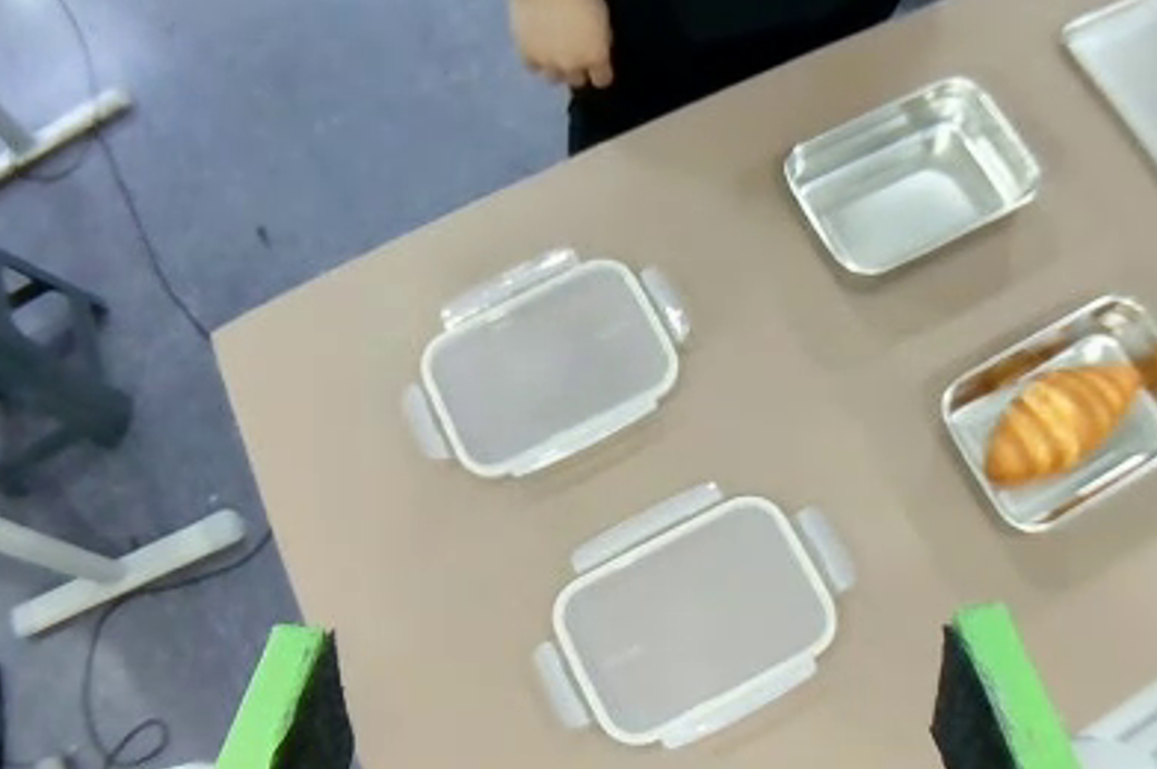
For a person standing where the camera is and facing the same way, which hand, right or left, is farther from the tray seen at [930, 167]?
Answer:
left
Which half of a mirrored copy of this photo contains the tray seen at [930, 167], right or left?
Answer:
left
